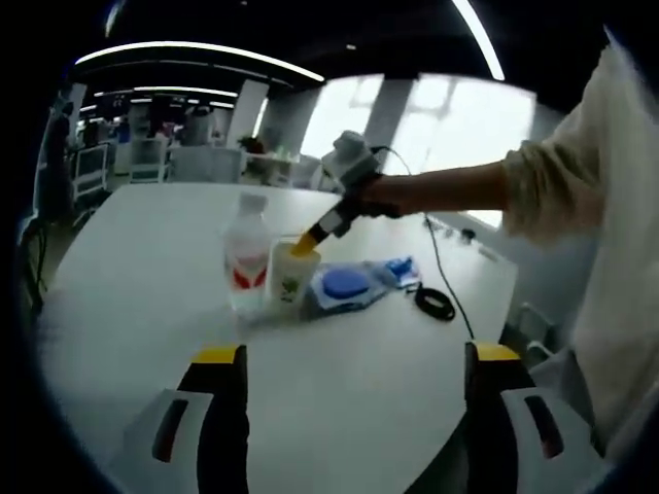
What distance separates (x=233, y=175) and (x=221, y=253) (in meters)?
1.017

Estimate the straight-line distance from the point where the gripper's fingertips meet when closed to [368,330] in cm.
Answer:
23.6

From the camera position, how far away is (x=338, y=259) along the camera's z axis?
54.9 cm

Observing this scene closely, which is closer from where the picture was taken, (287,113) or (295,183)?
(295,183)

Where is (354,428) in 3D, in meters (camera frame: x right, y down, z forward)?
(0.005, 0.191, 0.183)

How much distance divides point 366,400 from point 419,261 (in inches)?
22.56

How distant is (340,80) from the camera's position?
10.993ft

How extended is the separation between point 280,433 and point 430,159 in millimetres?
2870

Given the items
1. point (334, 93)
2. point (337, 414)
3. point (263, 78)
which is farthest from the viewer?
point (263, 78)

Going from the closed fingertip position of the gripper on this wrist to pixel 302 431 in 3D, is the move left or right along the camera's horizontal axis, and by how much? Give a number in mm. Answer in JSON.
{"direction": "left", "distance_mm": 47}

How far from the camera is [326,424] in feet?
0.593

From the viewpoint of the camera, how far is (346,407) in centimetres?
20.8

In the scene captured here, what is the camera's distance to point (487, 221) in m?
2.043

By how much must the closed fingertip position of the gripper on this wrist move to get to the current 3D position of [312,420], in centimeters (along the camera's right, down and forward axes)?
(-3.8, 12.7, 5.6)

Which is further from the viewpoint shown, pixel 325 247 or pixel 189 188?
pixel 189 188

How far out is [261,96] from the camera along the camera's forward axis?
422.3cm

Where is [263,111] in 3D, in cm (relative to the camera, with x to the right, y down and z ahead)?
(-244.8, -398.1, 480.8)

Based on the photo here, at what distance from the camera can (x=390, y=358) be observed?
30.1 cm

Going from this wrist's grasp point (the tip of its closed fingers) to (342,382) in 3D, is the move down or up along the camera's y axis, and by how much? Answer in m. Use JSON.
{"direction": "down", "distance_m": 0.110}

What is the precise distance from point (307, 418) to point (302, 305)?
0.651ft

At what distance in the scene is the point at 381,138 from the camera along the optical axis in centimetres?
289.3

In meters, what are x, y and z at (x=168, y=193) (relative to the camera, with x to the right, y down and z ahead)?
(-0.685, -0.226, 0.585)

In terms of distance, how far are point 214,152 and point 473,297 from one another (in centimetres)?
149.6

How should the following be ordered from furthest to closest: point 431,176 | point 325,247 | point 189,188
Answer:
1. point 189,188
2. point 325,247
3. point 431,176

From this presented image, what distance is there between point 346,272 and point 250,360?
29.2 centimetres

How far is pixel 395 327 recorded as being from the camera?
1.227ft

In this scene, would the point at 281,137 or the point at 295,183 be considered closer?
the point at 295,183
